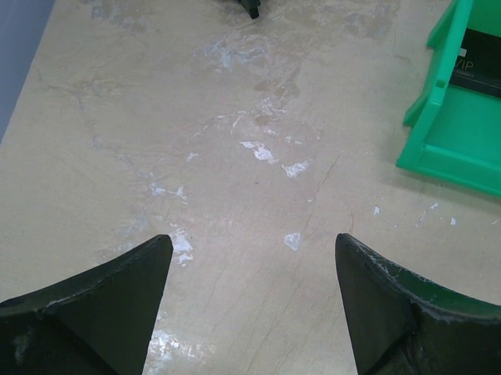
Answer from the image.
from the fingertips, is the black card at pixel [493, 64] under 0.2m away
No
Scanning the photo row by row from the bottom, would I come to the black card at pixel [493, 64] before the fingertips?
No
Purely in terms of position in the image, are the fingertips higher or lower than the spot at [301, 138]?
Lower
